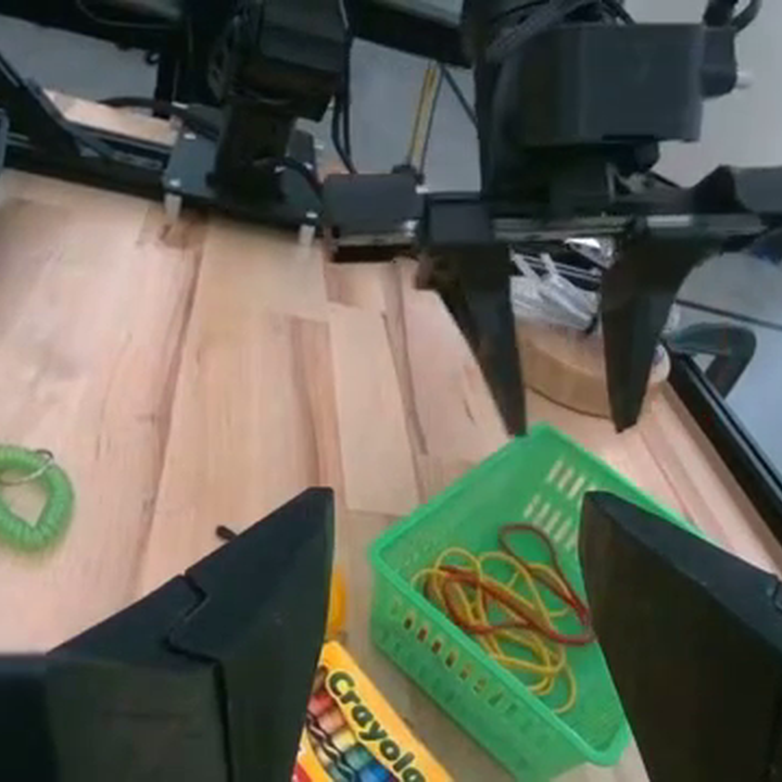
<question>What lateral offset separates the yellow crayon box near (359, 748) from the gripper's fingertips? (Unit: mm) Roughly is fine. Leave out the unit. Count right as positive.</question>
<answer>-27</answer>
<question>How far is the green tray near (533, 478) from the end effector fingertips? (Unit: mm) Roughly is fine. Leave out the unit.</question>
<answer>274</answer>
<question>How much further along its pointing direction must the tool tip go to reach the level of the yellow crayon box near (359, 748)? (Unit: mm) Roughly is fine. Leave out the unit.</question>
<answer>87</answer>
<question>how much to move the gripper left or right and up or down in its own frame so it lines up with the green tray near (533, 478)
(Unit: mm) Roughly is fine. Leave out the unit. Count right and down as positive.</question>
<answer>[56, 118]</answer>
